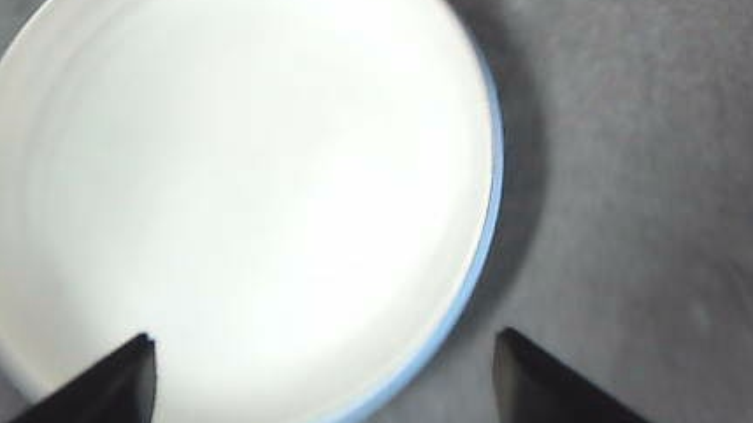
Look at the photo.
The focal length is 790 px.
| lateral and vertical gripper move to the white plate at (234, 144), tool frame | left: 34 mm and down: 31 mm |
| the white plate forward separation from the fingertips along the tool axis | 187 mm |
